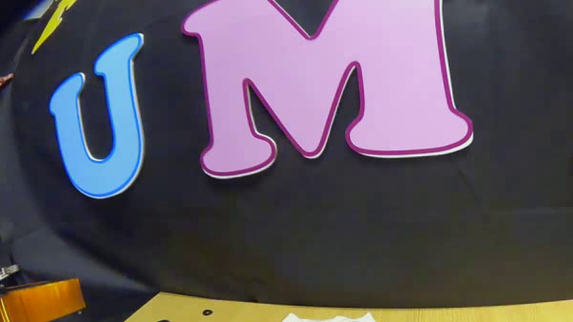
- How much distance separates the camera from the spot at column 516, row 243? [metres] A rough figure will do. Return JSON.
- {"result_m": 0.32}
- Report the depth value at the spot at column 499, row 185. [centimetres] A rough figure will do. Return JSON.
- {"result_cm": 31}
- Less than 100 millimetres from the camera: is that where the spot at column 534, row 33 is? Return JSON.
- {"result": false}
